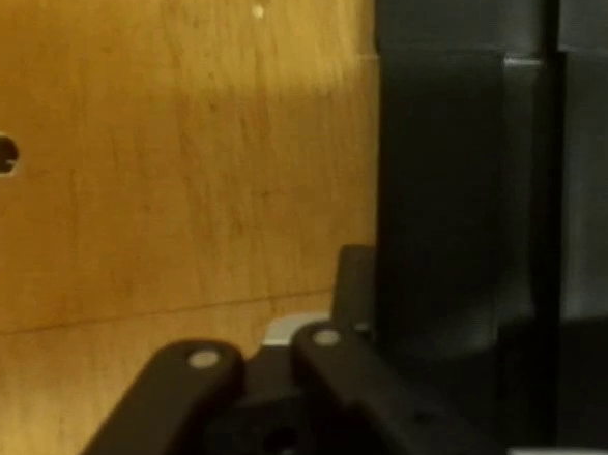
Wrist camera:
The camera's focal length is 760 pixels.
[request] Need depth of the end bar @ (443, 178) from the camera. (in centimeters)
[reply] 13.8 cm
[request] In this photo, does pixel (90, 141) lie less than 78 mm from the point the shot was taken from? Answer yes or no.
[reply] no
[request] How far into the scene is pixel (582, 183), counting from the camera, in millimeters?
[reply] 136 mm
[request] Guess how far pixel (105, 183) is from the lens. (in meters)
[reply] 0.179 m
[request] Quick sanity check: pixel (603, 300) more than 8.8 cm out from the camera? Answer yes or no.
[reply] yes
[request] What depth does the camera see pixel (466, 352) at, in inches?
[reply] 5.6 in
